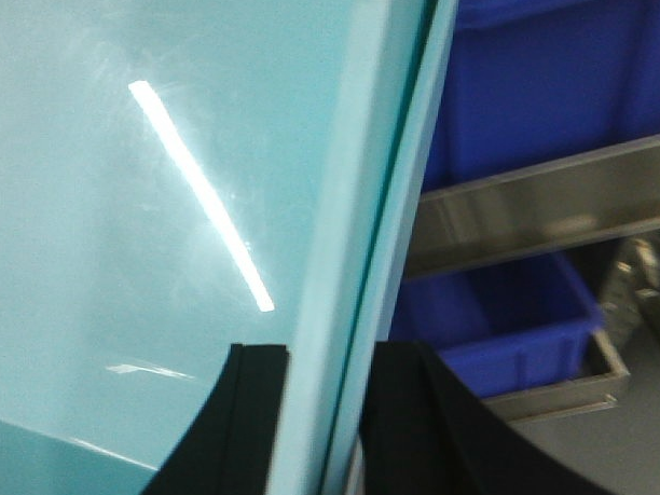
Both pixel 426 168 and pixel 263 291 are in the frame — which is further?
pixel 426 168

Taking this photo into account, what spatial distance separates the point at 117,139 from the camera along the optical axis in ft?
0.679

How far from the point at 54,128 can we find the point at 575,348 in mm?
805

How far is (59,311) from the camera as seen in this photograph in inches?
8.70

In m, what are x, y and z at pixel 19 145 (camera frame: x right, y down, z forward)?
(-0.125, -0.042, 0.216)

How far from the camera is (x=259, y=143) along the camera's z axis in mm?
204

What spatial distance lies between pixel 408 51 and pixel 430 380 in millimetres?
75

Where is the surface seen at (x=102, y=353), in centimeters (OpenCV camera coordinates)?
(-9.3, 4.3, 22.0)

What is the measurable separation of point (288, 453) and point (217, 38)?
0.491 ft

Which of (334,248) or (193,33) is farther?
(193,33)

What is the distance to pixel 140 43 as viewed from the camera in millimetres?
197

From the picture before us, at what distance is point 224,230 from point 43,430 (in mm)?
118

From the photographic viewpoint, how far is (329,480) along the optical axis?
0.354 ft

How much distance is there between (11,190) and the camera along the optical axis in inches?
8.65

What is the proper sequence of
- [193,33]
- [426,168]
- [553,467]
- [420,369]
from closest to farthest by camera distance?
1. [553,467]
2. [420,369]
3. [193,33]
4. [426,168]

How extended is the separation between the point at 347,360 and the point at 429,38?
8.0 centimetres

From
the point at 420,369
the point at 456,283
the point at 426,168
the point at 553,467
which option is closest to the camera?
the point at 553,467

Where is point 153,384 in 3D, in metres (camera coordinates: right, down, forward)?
(-0.073, 0.057, 0.224)

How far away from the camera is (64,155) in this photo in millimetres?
213

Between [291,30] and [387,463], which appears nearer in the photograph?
[387,463]

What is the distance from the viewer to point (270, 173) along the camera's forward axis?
206mm

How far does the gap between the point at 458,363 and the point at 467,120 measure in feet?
1.561

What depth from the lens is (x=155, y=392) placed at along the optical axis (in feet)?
0.736
